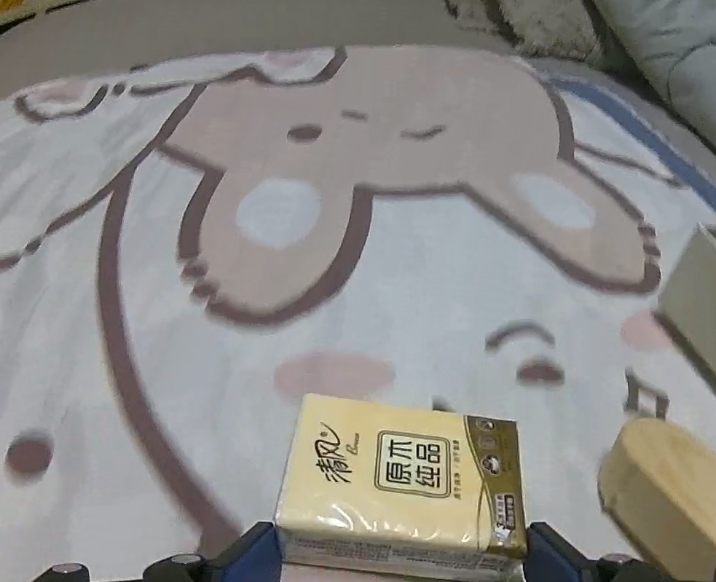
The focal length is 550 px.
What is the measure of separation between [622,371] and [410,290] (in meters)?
0.106

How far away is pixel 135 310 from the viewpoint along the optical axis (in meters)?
0.228

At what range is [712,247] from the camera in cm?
21.2

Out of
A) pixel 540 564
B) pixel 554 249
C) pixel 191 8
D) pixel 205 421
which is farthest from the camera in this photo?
pixel 191 8

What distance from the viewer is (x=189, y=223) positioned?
0.905 feet

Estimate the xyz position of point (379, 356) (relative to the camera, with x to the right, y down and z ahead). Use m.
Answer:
(0.009, 0.026, 0.219)

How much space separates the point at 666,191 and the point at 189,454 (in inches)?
13.73

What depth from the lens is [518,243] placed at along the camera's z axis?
0.946ft

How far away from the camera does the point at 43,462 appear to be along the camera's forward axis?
0.168 m

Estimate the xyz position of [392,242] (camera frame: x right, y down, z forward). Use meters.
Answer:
(0.017, -0.025, 0.276)

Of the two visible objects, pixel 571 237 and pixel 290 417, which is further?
pixel 571 237

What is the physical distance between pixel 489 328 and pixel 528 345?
0.063 ft

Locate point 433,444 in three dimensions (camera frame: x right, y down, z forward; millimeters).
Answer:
(21, 43, 149)

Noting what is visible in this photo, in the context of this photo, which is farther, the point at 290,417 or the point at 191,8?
the point at 191,8

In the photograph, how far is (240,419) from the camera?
0.190m

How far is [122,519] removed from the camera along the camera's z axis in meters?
0.156

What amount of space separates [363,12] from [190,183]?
502mm

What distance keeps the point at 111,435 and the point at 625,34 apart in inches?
27.04

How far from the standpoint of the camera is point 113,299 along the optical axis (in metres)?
0.232

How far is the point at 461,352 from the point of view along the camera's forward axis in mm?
226

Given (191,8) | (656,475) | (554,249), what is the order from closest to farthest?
(656,475), (554,249), (191,8)

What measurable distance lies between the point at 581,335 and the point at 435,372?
0.264 ft

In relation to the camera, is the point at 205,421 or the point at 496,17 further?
the point at 496,17
